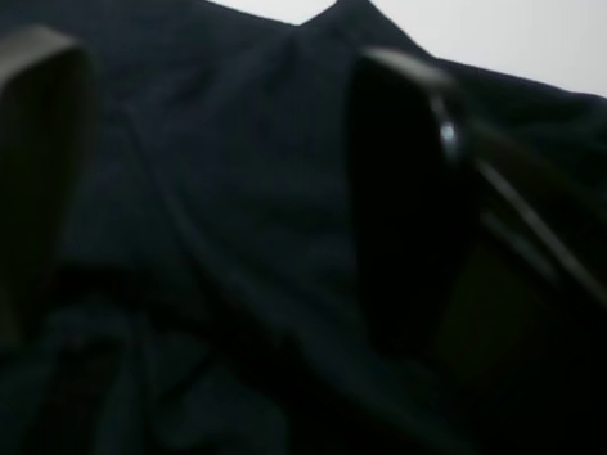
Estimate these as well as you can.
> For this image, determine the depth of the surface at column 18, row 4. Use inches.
9.3 inches
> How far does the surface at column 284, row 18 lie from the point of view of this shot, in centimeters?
26.3 centimeters
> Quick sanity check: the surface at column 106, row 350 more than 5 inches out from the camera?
yes
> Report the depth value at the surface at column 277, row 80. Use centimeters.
24.6 centimeters
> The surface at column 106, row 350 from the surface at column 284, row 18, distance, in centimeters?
13.9 centimeters
